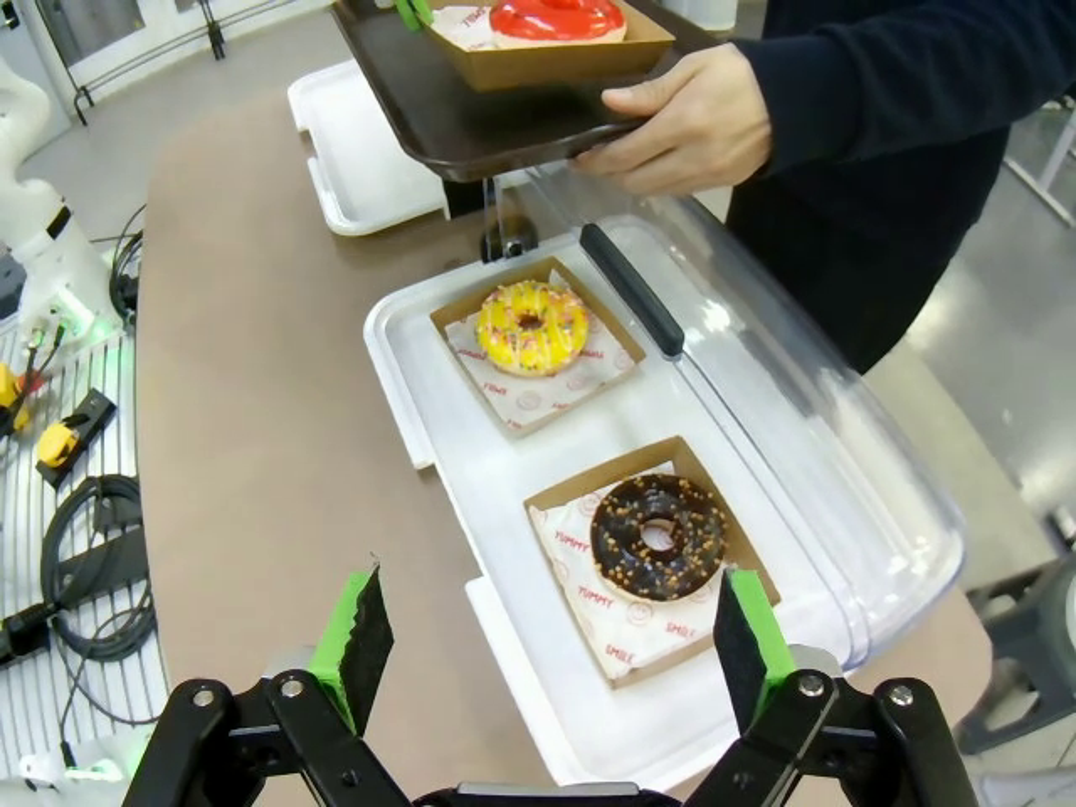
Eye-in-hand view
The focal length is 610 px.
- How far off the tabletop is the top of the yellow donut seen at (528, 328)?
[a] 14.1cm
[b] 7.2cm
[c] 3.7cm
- [c]
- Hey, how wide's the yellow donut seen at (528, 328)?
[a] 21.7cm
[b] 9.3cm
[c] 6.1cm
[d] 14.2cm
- [b]
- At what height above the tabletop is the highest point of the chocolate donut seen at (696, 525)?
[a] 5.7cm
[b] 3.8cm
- [b]
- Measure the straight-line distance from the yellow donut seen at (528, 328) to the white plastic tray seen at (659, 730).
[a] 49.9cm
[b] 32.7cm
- [b]
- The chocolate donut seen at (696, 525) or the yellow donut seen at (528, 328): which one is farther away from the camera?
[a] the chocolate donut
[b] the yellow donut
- [b]
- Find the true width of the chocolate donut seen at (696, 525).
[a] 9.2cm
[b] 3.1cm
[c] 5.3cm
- [a]
